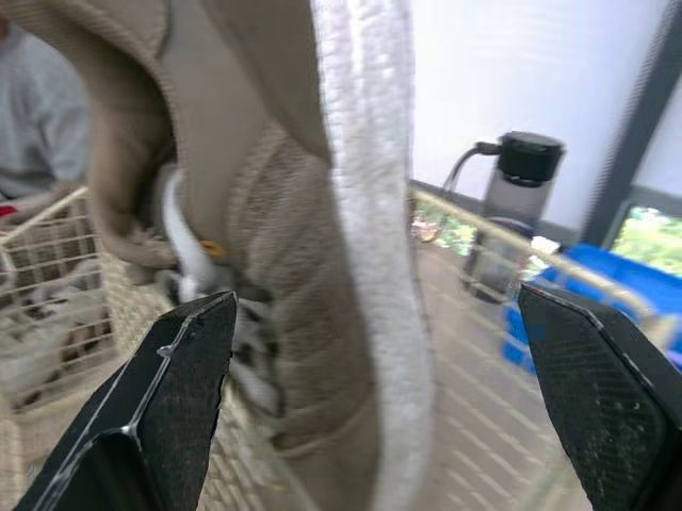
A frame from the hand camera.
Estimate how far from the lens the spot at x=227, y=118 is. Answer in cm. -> Roughly 9.9 cm.
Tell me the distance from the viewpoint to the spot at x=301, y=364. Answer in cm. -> Around 11.1 cm.
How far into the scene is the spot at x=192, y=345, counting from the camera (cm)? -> Roughly 7.7 cm.
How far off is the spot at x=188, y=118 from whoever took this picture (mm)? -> Around 98 mm.
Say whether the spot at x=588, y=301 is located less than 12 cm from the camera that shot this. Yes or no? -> yes
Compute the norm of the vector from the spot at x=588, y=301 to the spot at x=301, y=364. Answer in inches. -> Close to 2.7 in.
